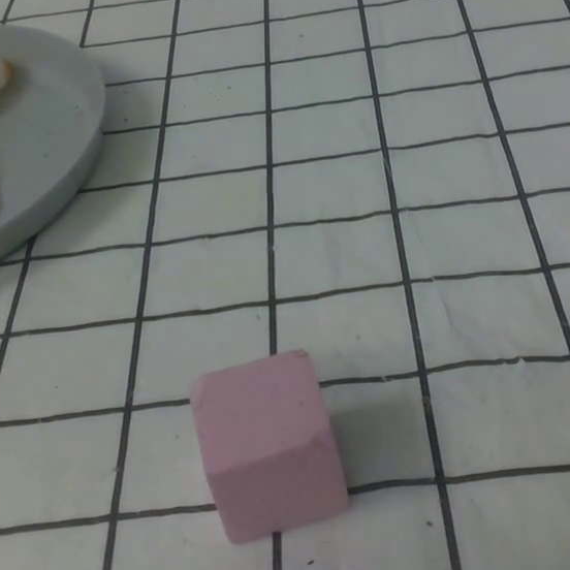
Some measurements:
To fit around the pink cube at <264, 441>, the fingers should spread 3 cm.
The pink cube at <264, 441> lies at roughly 24 cm from the camera.
